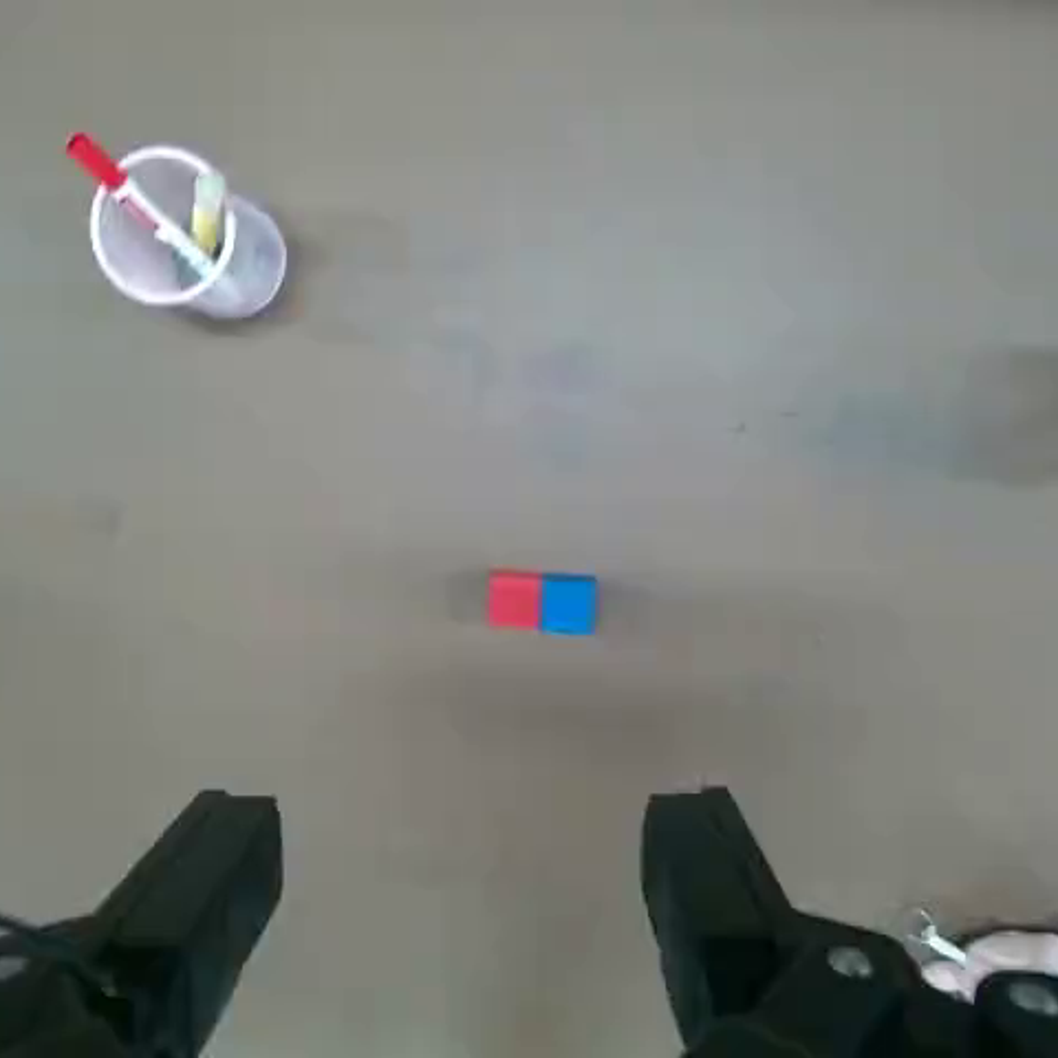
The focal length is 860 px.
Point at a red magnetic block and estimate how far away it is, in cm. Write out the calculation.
Pixel: (512, 589)
Endpoints: (514, 571), (514, 627)
Apparent size = 627 - 571 = 56 px
True size ≈ 3.8 cm
Depth = focal length · true size / apparent size = 860 · 3.8 / 56 = 58.4 cm
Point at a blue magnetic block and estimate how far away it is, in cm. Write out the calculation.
Pixel: (567, 596)
Endpoints: (568, 576), (568, 633)
Apparent size = 633 - 576 = 57 px
True size ≈ 3.9 cm
Depth = focal length · true size / apparent size = 860 · 3.9 / 57 = 58.8 cm
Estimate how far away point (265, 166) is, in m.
0.593
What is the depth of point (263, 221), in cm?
56.6
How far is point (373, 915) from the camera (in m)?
0.653
